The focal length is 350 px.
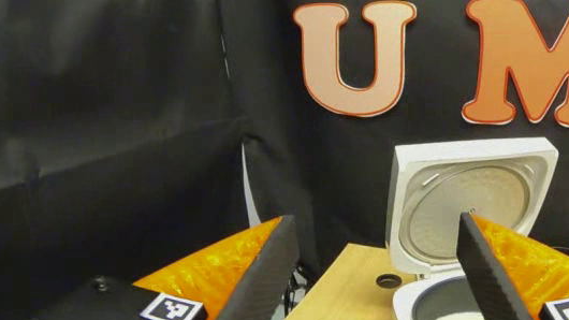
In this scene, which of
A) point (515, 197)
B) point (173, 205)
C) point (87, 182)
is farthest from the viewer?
point (173, 205)

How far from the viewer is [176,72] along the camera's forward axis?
2.573ft

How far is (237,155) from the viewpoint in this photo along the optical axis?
1035mm

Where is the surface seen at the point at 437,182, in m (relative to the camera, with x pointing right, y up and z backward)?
(0.181, -0.037, -0.388)

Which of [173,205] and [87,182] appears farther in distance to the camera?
[173,205]

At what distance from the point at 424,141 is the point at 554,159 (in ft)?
1.28

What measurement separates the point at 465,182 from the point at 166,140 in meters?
0.63

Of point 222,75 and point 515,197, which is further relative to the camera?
point 222,75

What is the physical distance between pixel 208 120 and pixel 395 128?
1.592 ft

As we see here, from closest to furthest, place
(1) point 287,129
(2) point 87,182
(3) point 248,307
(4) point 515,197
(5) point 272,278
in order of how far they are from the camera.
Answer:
(3) point 248,307 < (5) point 272,278 < (4) point 515,197 < (2) point 87,182 < (1) point 287,129

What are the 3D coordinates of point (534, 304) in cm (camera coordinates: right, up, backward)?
(6.8, -5.7, -7.7)

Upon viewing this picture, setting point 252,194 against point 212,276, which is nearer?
point 212,276

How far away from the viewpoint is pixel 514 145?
36.3cm

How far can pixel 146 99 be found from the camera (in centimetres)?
70.8

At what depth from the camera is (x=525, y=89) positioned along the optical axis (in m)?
0.56

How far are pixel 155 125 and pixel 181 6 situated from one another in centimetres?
34.0

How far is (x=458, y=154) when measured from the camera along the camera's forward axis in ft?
1.18

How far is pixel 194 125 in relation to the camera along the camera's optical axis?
0.86m

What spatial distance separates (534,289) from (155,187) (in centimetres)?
75.7

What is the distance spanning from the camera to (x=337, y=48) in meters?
0.77

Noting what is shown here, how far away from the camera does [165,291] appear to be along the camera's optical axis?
0.348 feet

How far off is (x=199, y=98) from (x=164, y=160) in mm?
215

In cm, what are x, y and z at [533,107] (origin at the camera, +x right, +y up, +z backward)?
(50.2, 9.7, -56.0)
